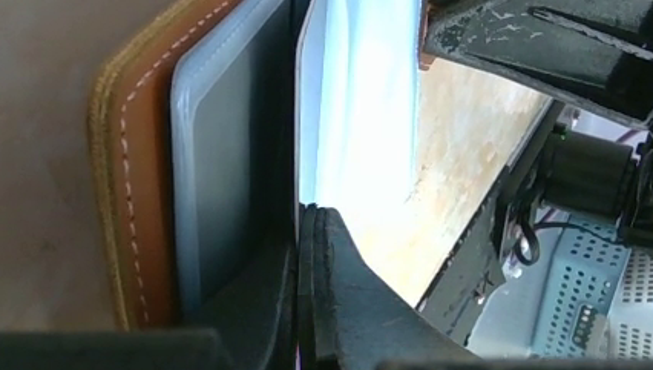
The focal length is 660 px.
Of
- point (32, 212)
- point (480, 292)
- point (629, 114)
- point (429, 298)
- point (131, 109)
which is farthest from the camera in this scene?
point (480, 292)

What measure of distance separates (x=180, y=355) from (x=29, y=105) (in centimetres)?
7.7

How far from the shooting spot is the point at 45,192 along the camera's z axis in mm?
108

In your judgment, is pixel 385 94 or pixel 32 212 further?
pixel 385 94

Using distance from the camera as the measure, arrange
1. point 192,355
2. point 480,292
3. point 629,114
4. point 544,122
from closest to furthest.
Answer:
point 192,355 < point 629,114 < point 480,292 < point 544,122

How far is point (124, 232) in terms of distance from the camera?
92 mm

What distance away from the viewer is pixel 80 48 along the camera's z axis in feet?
0.342

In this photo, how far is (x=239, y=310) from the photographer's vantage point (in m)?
0.090

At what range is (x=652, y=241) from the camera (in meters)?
0.472

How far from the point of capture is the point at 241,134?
0.379 ft

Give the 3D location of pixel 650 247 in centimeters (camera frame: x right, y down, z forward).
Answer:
(22.9, 4.4, 47.6)

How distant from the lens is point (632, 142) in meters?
0.520

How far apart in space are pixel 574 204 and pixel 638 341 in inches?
17.20

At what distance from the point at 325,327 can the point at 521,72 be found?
0.163 metres

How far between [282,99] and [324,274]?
0.144 feet

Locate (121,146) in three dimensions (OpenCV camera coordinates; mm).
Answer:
(-27, -5, 87)

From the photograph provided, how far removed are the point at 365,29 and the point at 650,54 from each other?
0.345 ft

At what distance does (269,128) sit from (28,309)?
0.176 feet

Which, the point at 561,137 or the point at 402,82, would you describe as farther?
the point at 561,137

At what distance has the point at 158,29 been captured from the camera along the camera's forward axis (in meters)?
0.106

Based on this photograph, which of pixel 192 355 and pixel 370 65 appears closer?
pixel 192 355

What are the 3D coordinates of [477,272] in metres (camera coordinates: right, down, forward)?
(0.101, 0.058, 0.452)

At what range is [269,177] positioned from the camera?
5.24 inches
